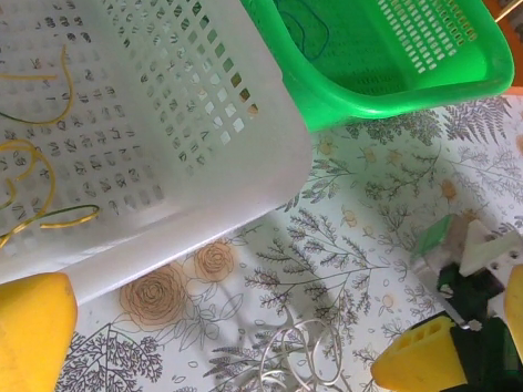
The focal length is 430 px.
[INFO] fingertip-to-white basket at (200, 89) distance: 183 mm
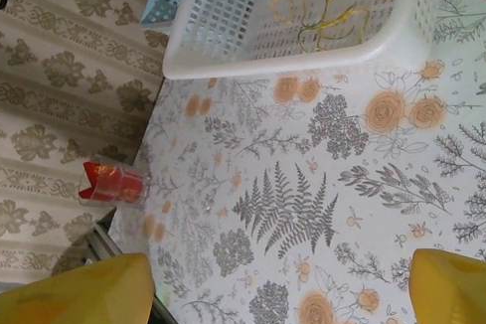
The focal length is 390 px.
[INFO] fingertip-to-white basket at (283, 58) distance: 237 mm
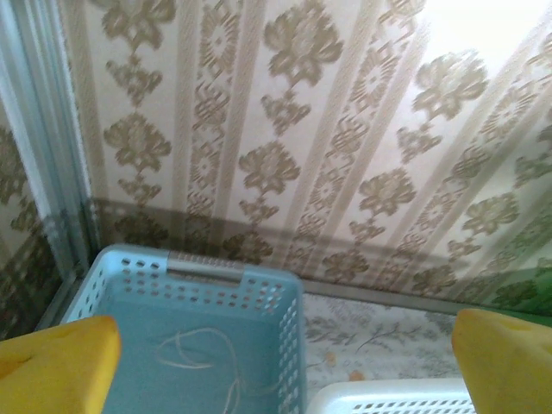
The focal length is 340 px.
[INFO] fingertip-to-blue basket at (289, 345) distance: 271 mm
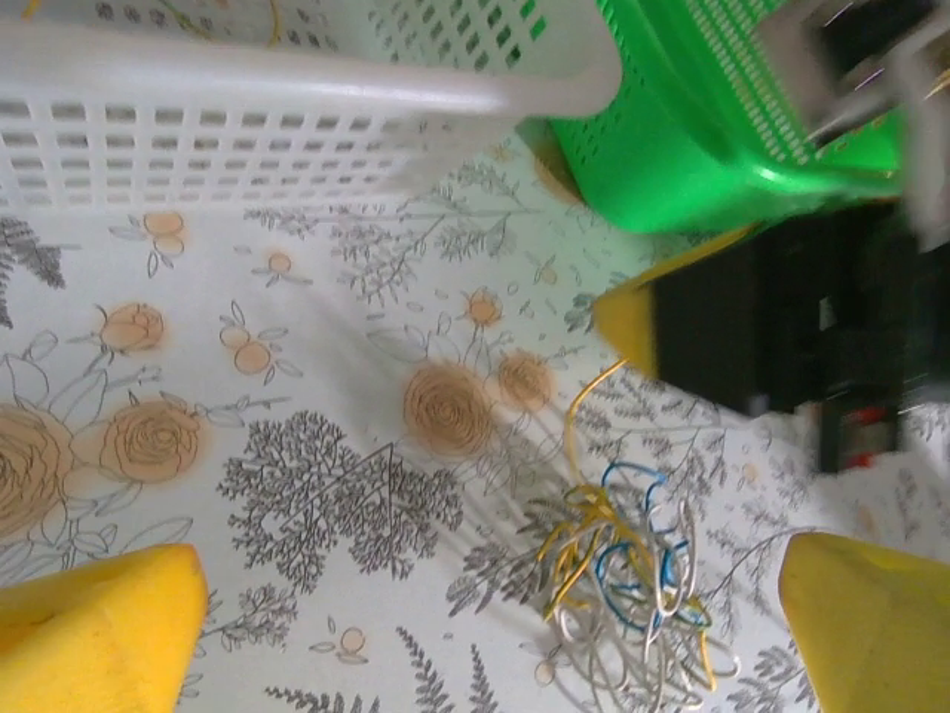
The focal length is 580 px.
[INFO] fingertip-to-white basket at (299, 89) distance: 111 mm
